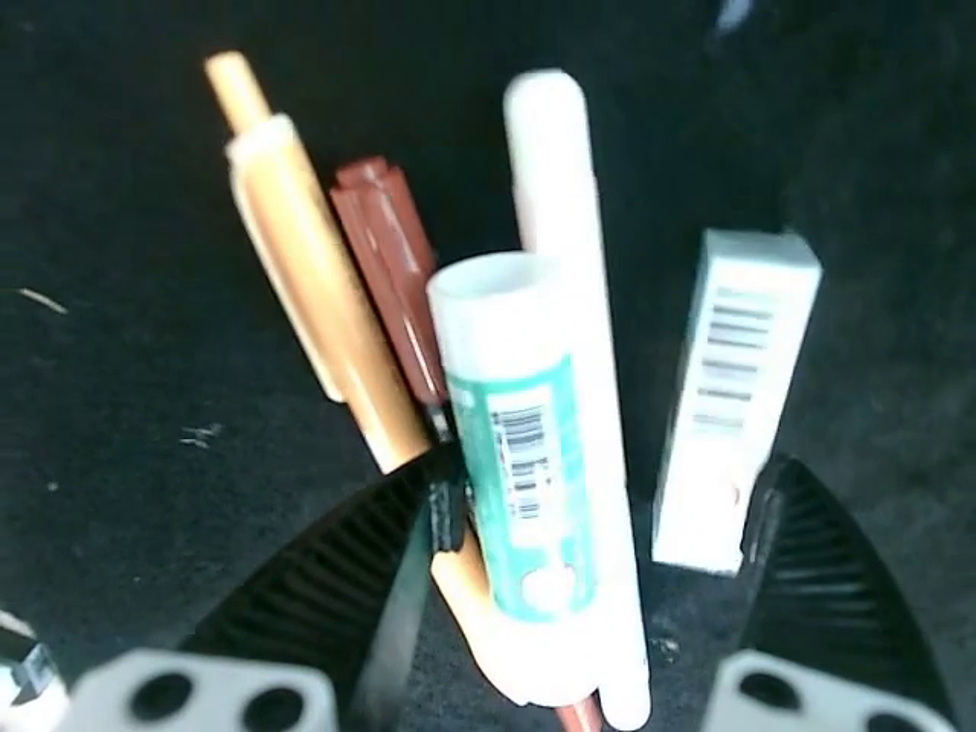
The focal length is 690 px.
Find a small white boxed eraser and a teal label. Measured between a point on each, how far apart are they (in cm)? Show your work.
Small white boxed eraser: at (732, 397), depth ≈ 11.7 cm
Teal label: at (519, 443), depth ≈ 11.1 cm
Gap across the image ≈ 3.7 cm
Depth gap = 11.7 - 11.1 = 0.6 cm
Straight-line distance = sqrt(gap across the image^2 + depth gap^2) = sqrt(3.7^2 + 0.6^2) = 3.7 cm
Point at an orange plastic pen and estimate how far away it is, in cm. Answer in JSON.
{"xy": [298, 260], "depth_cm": 11.7}
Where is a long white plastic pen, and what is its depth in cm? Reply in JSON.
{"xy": [563, 229], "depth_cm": 11.0}
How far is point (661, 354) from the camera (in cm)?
12.9
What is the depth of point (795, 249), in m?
0.113
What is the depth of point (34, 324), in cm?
13.0
